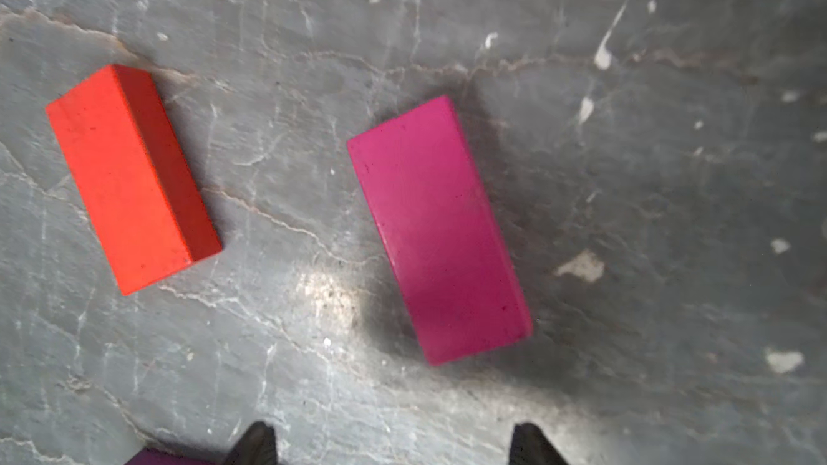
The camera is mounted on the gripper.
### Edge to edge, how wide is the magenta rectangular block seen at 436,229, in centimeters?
2.9 centimeters

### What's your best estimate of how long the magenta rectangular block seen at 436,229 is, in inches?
2.4 inches

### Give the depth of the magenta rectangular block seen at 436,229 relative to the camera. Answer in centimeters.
10.7 centimeters

